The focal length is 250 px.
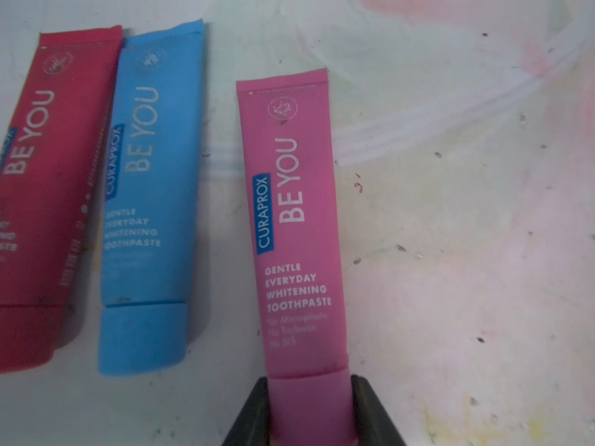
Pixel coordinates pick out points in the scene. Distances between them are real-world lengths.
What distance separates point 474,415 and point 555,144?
0.425 ft

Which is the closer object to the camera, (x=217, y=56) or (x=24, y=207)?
(x=24, y=207)

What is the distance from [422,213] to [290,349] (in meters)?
0.085

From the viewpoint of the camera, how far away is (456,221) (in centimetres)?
11.7

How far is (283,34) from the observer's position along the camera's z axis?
0.140m

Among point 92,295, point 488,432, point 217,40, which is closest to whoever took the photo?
point 488,432

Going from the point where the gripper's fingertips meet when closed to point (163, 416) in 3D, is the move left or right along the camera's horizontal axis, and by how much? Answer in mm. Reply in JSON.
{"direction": "left", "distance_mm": 64}

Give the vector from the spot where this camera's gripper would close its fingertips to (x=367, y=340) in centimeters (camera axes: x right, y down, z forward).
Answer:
(2.6, -0.6, 1.7)

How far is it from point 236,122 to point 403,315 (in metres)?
0.119

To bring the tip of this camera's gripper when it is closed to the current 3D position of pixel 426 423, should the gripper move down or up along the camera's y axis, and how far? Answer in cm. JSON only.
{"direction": "down", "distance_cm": 2.6}

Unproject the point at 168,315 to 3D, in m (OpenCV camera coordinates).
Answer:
(-0.050, 0.034, 0.098)

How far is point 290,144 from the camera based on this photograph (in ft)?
0.330

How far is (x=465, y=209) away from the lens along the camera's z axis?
11.8 centimetres

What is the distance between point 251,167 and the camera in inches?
3.95

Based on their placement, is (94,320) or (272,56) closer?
(94,320)

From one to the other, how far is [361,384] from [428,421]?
0.048 m

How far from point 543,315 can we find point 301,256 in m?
0.118

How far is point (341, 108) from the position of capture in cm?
13.1

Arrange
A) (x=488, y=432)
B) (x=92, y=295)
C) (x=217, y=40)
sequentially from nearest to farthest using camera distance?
(x=488, y=432), (x=92, y=295), (x=217, y=40)

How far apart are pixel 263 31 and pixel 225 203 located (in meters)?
0.091

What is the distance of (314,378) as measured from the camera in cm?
7.6

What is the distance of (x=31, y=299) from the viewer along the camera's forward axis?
10.3 centimetres

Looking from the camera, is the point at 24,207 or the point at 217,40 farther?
the point at 217,40

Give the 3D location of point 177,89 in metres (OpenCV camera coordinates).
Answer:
(-0.056, -0.058, 0.125)

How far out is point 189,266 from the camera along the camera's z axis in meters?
0.109

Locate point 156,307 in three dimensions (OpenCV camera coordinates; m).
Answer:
(-0.053, 0.030, 0.097)

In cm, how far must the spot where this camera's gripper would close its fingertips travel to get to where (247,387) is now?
3.4
